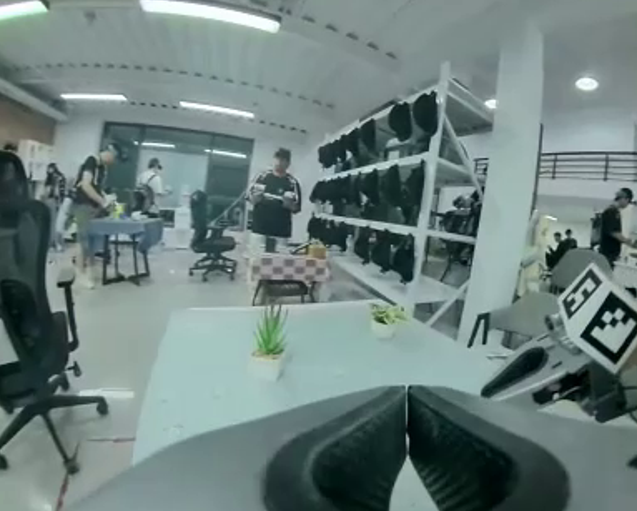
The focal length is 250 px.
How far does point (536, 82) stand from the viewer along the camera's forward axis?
1.03 m

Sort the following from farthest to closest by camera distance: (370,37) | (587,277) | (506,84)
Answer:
(370,37), (506,84), (587,277)

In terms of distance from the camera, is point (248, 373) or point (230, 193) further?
point (230, 193)

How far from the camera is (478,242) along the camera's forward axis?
1.35 m

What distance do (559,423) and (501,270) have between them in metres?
1.59

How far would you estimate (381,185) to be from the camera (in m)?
1.57

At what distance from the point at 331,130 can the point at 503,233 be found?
4502 mm

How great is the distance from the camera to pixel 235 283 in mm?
3444

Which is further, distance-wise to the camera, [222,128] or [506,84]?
[222,128]

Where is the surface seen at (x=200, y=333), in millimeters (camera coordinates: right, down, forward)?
(-262, 165, 545)

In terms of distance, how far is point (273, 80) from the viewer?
3532 millimetres

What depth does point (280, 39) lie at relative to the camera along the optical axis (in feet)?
8.17

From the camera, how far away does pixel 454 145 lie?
1.25 m

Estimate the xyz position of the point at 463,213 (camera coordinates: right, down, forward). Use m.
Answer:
(0.976, -0.300, 1.508)

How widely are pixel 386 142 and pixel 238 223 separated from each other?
170.47 inches

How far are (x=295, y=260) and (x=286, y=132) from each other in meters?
4.17

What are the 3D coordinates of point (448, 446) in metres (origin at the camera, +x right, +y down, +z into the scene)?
(0.039, 0.066, 0.064)

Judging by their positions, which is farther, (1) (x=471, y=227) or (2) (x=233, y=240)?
(2) (x=233, y=240)

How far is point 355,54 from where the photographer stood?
2.25m

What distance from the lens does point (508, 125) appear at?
115.5 centimetres

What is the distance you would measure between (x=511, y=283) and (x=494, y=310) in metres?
0.28

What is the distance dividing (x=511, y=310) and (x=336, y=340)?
1.17 metres

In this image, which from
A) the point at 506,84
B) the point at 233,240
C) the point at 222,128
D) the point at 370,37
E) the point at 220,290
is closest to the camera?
the point at 506,84
